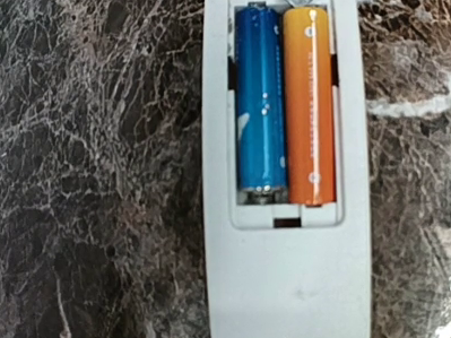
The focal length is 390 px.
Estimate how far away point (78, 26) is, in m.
0.117
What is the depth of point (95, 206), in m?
0.110
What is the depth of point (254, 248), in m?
0.080
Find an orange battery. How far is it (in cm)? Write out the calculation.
Location: (306, 33)
Opposite edges: (305, 7), (312, 205)
Span in the image = sqrt((312 - 305)^2 + (205 - 7)^2) = 198 px
True span: about 4.4 cm
Distance = focal length * true span / span in the image = 390 * 4.4 / 198 = 8.7 cm
